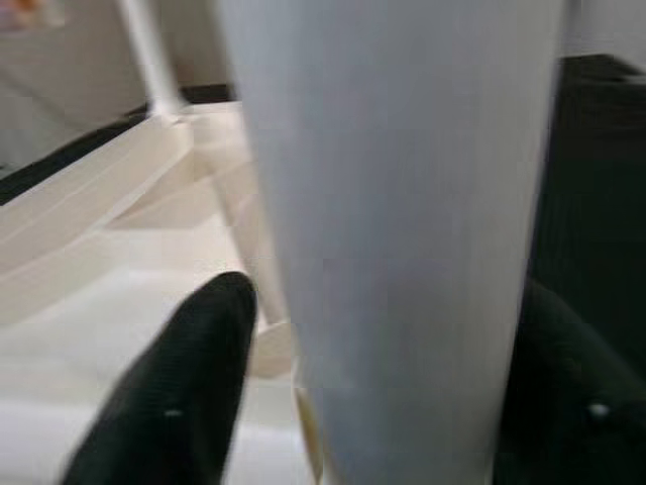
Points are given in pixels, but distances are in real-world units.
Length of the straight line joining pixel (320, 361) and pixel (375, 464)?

21 mm.

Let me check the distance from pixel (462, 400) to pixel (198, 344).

43 mm.

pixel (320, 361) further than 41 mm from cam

Yes.

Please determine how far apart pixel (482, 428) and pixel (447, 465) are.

8 mm.

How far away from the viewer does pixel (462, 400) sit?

61 mm.

